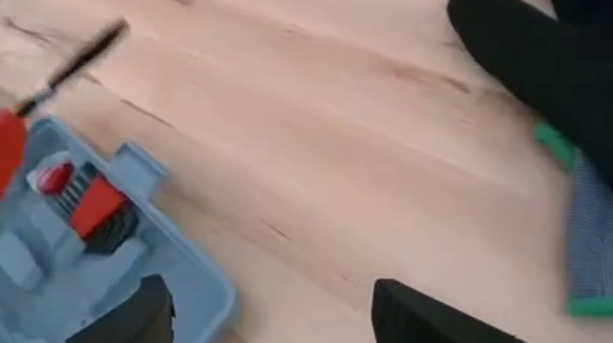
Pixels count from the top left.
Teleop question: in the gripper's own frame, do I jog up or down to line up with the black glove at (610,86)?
up
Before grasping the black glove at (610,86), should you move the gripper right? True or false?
true
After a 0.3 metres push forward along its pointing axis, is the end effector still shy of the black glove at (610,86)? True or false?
false
